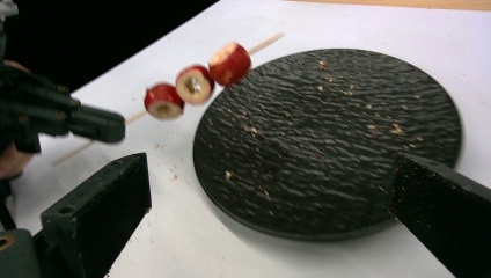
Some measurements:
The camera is 6.9 inches above the table.
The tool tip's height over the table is 3.5 inches.
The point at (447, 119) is 0.8 inches above the table.
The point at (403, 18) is 0.0 inches above the table.
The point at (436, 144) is 0.7 inches above the table.
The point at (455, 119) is 0.9 inches above the table.
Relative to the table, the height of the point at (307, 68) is 0.7 inches.
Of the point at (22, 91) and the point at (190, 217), the point at (190, 217) is lower.
